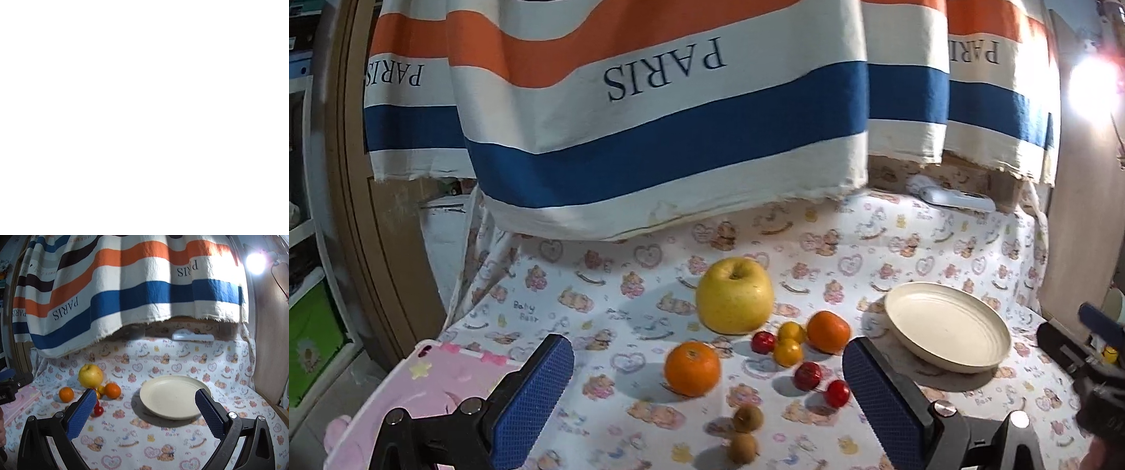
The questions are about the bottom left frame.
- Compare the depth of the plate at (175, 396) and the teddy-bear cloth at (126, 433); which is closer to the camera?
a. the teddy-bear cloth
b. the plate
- a.
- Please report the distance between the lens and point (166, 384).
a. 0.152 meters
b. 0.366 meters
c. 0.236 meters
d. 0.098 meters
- b.
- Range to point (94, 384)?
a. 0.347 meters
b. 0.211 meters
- a.
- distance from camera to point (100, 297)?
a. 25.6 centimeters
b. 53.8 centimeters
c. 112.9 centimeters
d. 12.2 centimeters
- a.
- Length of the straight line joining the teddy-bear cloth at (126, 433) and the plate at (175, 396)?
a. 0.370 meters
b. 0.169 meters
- b.
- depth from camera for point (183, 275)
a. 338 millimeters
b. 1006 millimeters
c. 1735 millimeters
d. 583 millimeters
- a.
